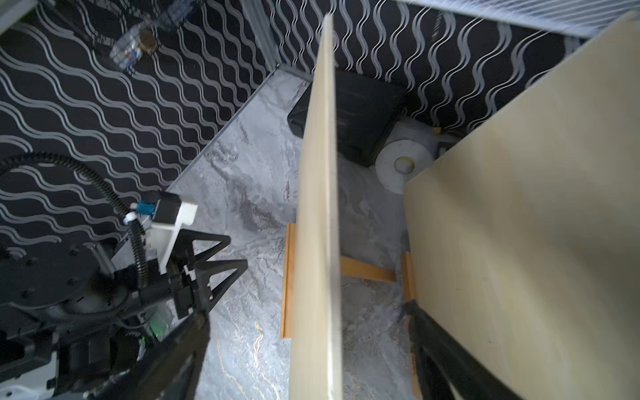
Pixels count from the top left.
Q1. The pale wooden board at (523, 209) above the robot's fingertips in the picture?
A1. Yep

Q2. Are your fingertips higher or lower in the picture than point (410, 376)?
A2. Higher

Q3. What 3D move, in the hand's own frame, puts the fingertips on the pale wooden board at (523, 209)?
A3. 21.3 cm to the right, 2.3 cm down, 13.4 cm forward

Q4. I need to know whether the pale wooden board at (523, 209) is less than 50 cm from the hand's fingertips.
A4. Yep

